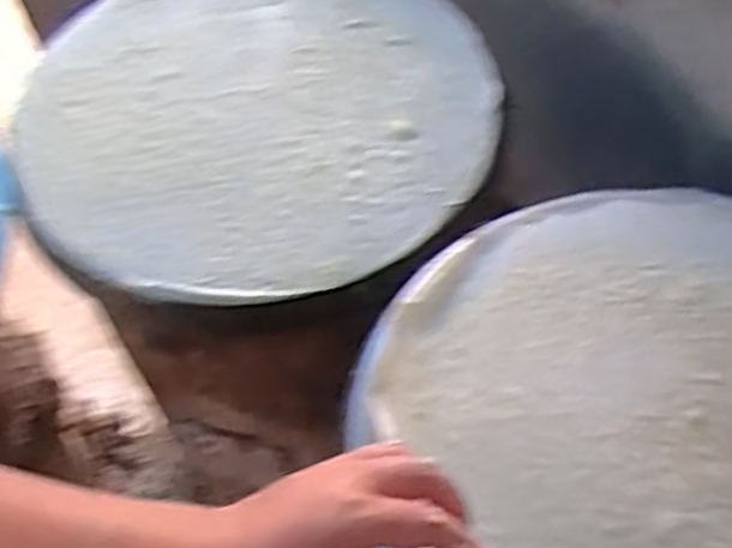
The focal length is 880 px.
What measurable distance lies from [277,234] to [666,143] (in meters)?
0.426

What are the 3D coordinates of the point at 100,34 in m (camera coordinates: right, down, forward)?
(-0.225, -0.204, 0.797)

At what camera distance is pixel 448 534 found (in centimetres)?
40.1

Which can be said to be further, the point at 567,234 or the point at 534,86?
the point at 534,86

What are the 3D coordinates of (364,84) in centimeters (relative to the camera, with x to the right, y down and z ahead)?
(0.0, -15.4, 73.1)

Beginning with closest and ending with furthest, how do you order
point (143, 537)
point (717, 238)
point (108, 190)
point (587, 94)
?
point (143, 537) → point (717, 238) → point (108, 190) → point (587, 94)

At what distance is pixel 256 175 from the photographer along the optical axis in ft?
2.245

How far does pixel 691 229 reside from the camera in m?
0.613

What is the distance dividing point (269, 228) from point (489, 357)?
0.640 feet

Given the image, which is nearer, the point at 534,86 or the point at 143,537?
the point at 143,537

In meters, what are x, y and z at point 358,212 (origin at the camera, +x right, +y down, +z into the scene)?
(-0.005, -0.045, 0.655)

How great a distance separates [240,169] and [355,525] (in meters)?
0.366

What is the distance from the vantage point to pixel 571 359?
55.6 centimetres

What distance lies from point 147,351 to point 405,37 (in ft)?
1.096

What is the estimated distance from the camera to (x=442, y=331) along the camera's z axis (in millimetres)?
582

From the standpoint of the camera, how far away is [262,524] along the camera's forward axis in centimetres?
40.2

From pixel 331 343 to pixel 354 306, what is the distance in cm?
5.3

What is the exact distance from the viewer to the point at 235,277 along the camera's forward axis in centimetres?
63.9

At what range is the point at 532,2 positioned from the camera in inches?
35.67

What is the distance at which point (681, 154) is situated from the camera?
84.7cm

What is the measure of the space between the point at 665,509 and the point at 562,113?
21.55 inches

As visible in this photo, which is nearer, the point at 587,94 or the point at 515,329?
the point at 515,329

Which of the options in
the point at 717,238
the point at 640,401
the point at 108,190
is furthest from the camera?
the point at 108,190
